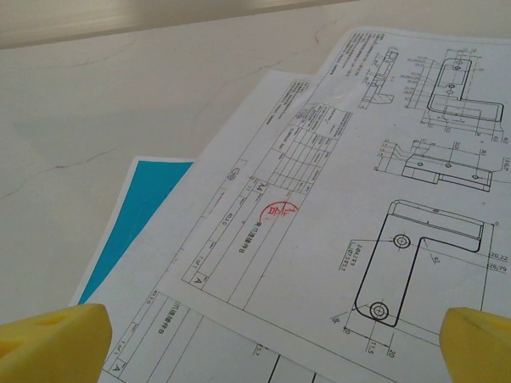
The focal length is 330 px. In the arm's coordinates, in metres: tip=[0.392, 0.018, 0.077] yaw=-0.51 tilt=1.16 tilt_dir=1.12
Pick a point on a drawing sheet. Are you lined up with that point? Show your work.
Drawing sheet: pixel (384, 213)
Where the gripper would land, going straight down: (293, 374)
Gap right in the image ≈ 0.054 m
Gap up in the image ≈ 0.080 m
Image right, in the arm's axes = (cos(yaw), sin(yaw)) = (cos(-0.51), sin(-0.51)) = (0.873, -0.488)
Image up, in the arm's axes = (-sin(yaw), cos(yaw)) = (0.488, 0.873)
Move = gap right · image right + gap up · image up = 0.054 · (0.873, -0.488) + 0.080 · (0.488, 0.873) = (0.086, 0.043) m
Target = tip + move = (0.392, 0.018) + (0.086, 0.043) = (0.478, 0.061) m
Length of the move = √(0.086² + 0.043²) = 0.096 m
Lined up (within 0.02 m)? 0.096 ≥ 0.02, so no
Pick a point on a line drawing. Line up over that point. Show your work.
Line drawing: pixel (376, 76)
Where the gripper would land, going straight down: (293, 374)
Gap right in the image ≈ 0.074 m
Gap up in the image ≈ 0.211 m
Image right, in the arm's axes = (cos(yaw), sin(yaw)) = (cos(-0.51), sin(-0.51)) = (0.873, -0.488)
Image up, in the arm's axes = (-sin(yaw), cos(yaw)) = (0.488, 0.873)
Move = gap right · image right + gap up · image up = 0.074 · (0.873, -0.488) + 0.211 · (0.488, 0.873) = (0.168, 0.148) m
Target = tip + move = (0.392, 0.018) + (0.168, 0.148) = (0.560, 0.166) m
Length of the move = √(0.168² + 0.148²) = 0.224 m
Lined up before the move (within 0.02 m)? 0.224 ≥ 0.02, so no
